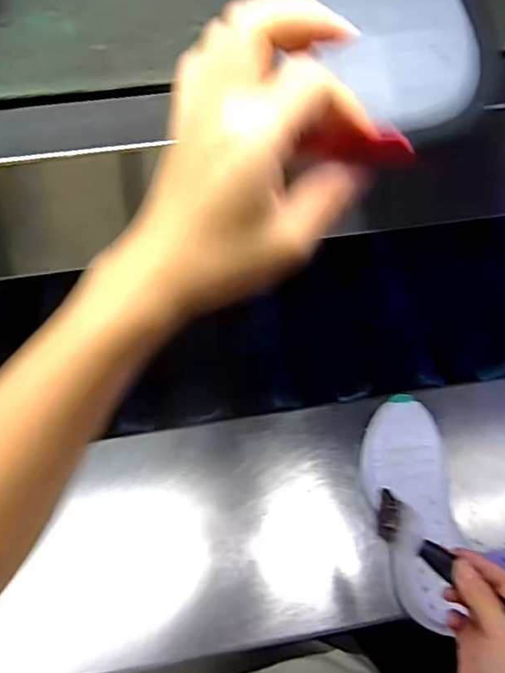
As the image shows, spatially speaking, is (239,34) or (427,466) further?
(427,466)

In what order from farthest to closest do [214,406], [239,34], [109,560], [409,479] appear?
1. [109,560]
2. [214,406]
3. [409,479]
4. [239,34]

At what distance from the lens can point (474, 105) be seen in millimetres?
289

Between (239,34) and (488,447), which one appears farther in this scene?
(488,447)

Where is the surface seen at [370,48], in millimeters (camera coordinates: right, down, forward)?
(64, -156, 321)

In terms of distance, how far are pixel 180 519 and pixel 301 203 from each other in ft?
2.417

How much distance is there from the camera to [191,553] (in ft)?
2.915

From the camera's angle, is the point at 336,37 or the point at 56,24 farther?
the point at 56,24

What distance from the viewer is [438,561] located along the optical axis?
436mm

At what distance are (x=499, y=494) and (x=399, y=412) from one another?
142 mm

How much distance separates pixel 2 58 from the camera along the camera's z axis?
0.354 m

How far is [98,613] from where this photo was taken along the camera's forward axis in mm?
837

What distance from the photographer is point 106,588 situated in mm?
847

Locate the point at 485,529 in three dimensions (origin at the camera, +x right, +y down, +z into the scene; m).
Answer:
(0.249, 0.208, 0.622)

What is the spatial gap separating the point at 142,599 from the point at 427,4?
2.750 feet

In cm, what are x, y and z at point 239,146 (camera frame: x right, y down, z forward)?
(-0.5, -7.0, 21.5)

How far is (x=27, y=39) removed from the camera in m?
0.364

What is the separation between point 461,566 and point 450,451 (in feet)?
0.881

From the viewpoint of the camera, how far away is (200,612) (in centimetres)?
70.1

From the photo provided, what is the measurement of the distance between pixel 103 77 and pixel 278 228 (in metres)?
0.190

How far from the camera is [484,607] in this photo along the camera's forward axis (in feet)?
1.304

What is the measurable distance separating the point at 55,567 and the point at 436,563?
59.1 cm

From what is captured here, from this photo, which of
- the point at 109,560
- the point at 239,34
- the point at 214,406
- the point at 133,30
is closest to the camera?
the point at 239,34
